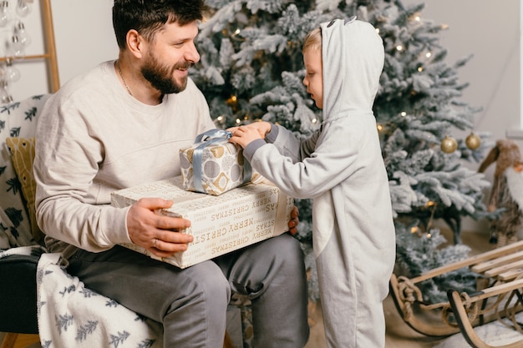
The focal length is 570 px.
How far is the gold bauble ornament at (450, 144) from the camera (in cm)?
212.3
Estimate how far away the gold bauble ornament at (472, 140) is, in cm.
230.5
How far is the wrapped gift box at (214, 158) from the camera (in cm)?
132.2
